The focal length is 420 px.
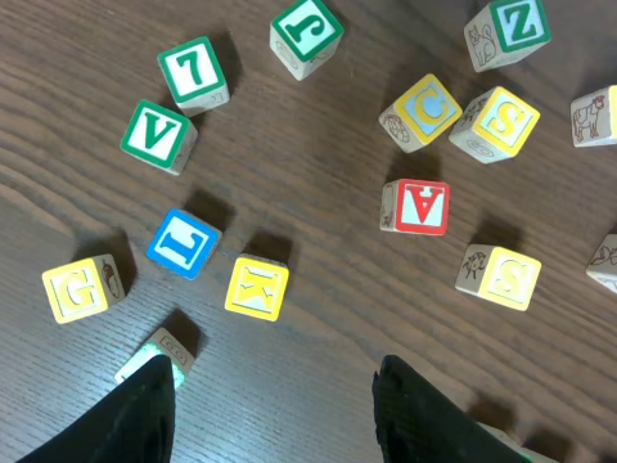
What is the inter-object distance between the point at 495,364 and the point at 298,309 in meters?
0.131

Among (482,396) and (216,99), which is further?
(482,396)

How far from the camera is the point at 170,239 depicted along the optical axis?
22.1 cm

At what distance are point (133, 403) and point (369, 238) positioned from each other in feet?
0.688

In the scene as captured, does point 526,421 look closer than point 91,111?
No

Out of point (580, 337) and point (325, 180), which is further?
point (580, 337)

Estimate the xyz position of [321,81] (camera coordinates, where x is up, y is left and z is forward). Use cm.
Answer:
(9.3, -0.8, 26.0)

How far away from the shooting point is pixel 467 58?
270mm

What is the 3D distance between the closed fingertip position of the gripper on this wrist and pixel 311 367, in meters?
0.175

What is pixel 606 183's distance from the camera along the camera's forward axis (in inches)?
11.10

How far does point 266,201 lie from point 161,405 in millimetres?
184

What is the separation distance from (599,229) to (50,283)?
1.094ft

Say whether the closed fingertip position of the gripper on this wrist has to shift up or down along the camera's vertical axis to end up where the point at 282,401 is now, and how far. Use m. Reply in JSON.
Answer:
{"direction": "down", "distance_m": 0.073}

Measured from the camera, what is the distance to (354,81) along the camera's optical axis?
26.2 centimetres

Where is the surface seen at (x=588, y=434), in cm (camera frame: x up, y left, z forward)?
(-13.1, -17.9, 28.3)

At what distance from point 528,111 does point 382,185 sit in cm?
8.9

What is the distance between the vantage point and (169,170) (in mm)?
229

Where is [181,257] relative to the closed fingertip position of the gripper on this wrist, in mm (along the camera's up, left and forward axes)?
(20, 60, 127)

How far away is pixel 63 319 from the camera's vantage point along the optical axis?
0.706ft

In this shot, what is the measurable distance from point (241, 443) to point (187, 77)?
0.723 feet

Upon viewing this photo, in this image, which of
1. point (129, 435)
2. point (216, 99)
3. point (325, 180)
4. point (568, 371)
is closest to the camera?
point (129, 435)

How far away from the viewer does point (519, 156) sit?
0.903 ft

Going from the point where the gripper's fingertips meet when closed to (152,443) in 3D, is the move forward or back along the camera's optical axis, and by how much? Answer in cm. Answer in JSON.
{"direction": "back", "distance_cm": 1.7}

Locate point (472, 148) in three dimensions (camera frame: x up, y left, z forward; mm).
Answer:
(50, -98, 260)

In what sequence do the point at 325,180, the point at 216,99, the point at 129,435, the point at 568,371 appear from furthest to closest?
1. the point at 568,371
2. the point at 325,180
3. the point at 216,99
4. the point at 129,435

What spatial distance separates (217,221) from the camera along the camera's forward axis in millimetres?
254

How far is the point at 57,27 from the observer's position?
0.241 m
